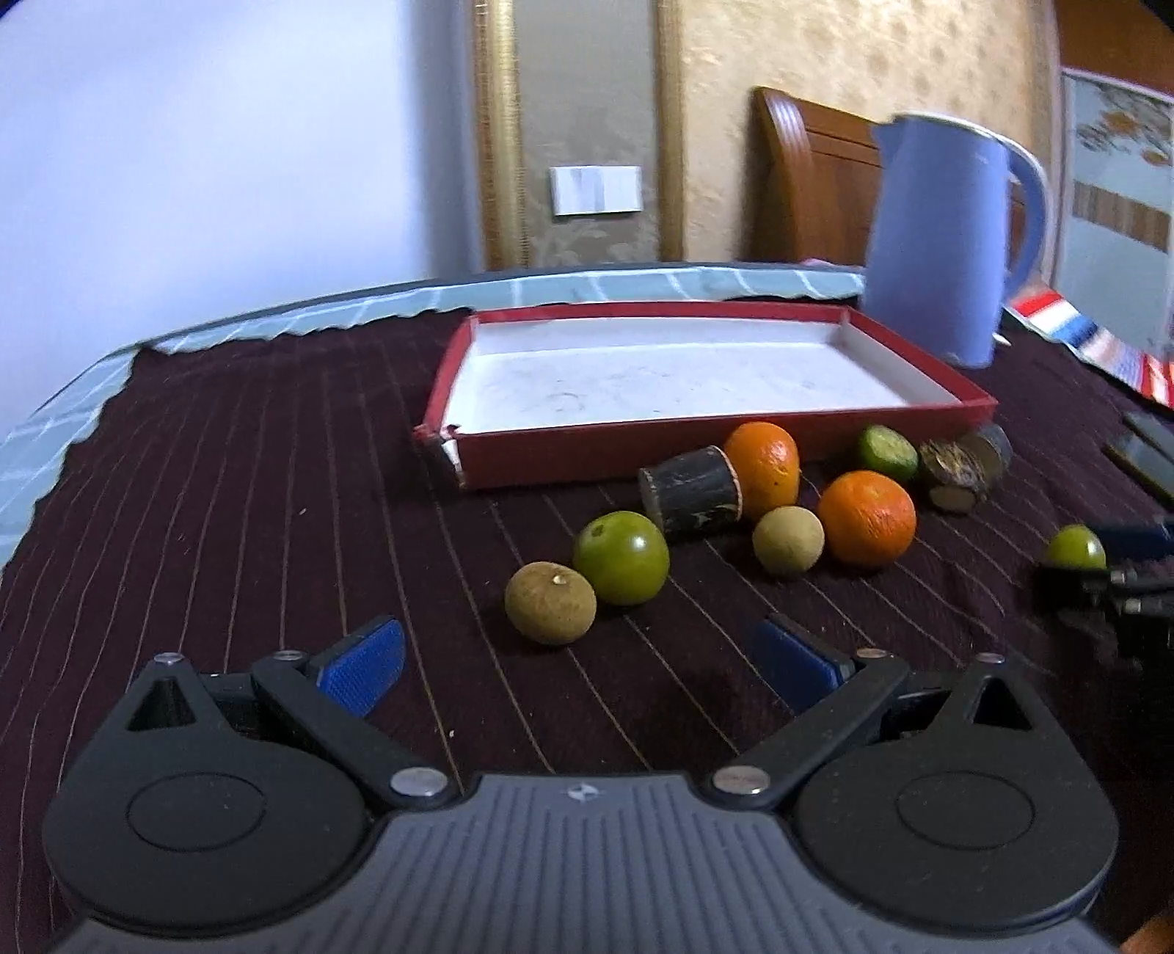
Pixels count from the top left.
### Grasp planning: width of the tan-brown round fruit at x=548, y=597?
It measures about 3.0 cm.

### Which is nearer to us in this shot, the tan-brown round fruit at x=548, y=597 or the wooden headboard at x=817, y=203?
The tan-brown round fruit, by the look of it.

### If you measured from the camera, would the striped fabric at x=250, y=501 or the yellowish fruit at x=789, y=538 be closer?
Closer: the yellowish fruit

